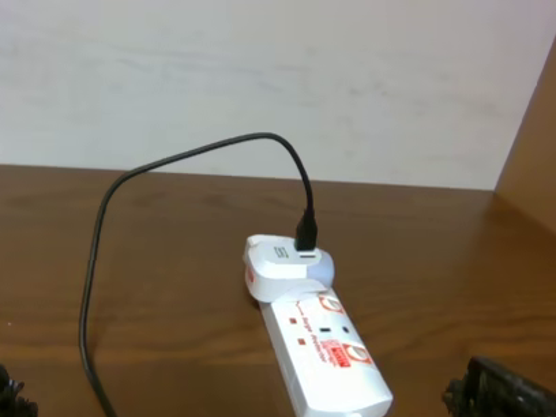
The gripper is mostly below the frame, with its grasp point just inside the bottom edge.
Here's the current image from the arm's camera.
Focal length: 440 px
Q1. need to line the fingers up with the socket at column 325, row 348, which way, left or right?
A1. right

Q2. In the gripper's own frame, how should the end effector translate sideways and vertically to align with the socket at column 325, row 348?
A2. right: 69 mm; down: 131 mm

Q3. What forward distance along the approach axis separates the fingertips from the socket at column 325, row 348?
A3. 187 mm

